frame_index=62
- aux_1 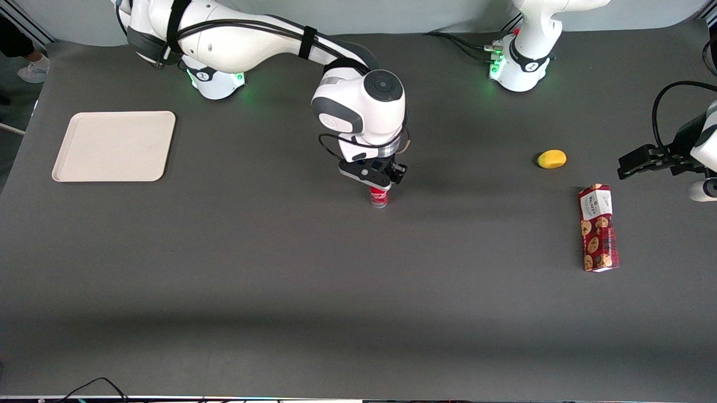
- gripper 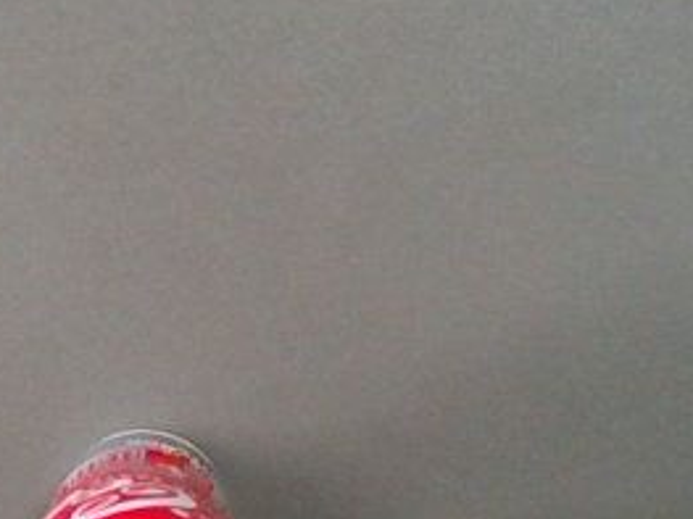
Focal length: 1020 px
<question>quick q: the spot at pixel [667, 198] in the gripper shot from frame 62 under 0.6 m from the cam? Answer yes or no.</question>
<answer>Yes</answer>
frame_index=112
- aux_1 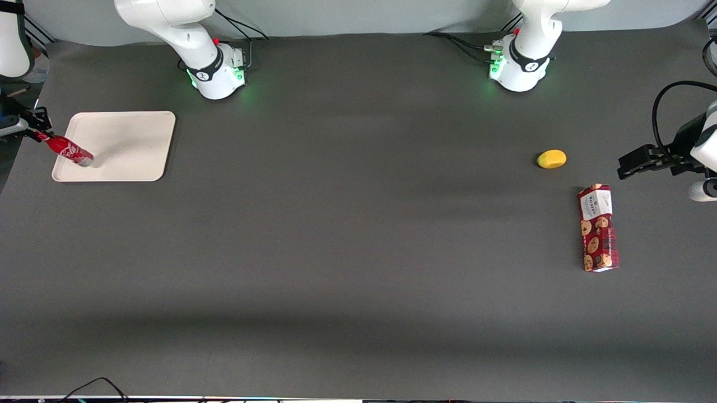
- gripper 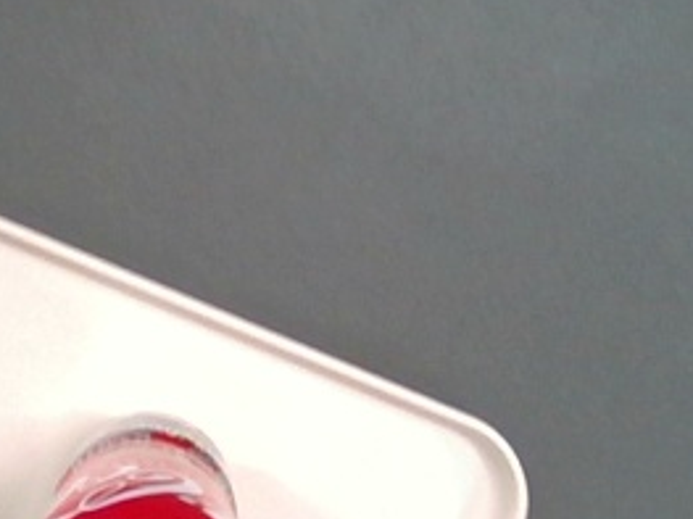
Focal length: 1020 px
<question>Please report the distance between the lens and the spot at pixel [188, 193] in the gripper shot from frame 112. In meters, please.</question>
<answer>Roughly 0.336 m from the viewpoint.</answer>
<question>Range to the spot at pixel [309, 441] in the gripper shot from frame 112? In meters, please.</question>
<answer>That's 0.351 m.</answer>
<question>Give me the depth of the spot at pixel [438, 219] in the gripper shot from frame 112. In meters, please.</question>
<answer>0.359 m.</answer>
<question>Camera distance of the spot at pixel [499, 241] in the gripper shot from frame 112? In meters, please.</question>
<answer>That's 0.365 m.</answer>
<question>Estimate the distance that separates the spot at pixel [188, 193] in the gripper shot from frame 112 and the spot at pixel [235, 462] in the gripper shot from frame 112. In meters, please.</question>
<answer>0.093 m</answer>
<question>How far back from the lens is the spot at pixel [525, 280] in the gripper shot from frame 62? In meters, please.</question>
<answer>Estimated at 0.328 m.</answer>
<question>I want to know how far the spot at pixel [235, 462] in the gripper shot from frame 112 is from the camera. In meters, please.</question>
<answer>I'd say 0.345 m.</answer>
